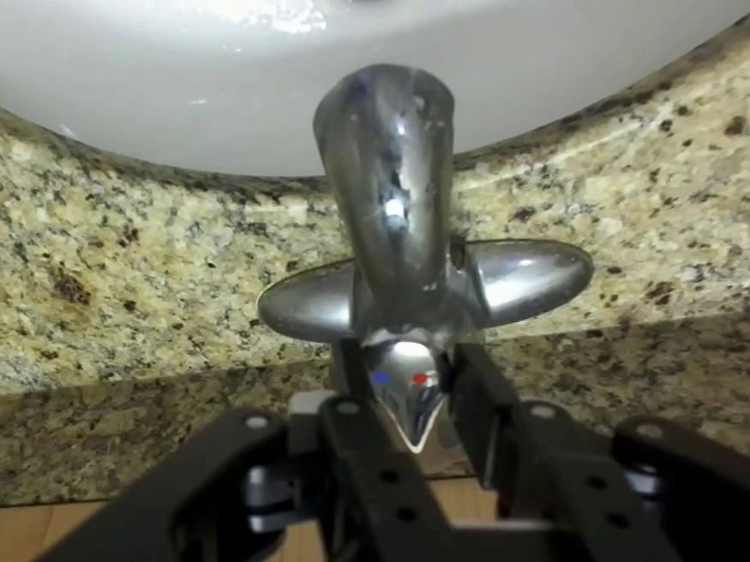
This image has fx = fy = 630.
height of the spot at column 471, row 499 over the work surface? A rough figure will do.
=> Roughly 86mm.
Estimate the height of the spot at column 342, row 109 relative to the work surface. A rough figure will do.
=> Roughly 62mm.
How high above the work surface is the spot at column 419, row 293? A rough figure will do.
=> Roughly 75mm.
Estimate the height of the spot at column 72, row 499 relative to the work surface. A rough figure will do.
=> Roughly 77mm.
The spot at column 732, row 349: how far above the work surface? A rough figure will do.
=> Roughly 20mm.
